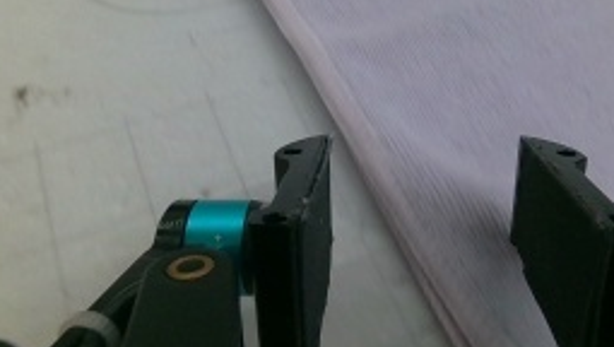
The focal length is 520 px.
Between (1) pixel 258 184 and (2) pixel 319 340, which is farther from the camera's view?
(1) pixel 258 184

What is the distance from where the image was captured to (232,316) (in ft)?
0.20

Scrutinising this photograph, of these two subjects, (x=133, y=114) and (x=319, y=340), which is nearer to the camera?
(x=319, y=340)

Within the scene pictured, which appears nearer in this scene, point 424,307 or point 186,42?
point 424,307

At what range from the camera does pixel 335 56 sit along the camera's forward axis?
14.1 centimetres

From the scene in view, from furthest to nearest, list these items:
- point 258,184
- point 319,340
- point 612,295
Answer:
point 258,184 → point 319,340 → point 612,295

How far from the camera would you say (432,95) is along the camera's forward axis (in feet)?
0.44

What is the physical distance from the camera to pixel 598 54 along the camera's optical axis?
14.7 cm

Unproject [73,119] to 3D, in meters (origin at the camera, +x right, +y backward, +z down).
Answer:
(-0.054, -0.128, -0.013)

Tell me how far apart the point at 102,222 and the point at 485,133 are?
0.301 ft

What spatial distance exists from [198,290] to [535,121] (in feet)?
0.34

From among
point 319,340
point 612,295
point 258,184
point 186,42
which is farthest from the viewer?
point 186,42

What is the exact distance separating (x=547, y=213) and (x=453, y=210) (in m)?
0.04

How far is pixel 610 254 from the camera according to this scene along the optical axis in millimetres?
65

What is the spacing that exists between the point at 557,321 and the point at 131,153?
0.312ft

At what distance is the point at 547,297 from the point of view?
81 millimetres

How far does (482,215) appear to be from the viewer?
4.64 inches

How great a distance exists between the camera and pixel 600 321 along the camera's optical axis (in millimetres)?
68

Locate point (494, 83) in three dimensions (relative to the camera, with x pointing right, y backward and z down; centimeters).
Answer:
(5.2, -13.9, -2.5)

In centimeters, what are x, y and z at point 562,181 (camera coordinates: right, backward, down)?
(4.0, -7.7, 0.1)

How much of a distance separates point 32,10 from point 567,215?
0.14m

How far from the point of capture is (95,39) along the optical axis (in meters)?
0.14
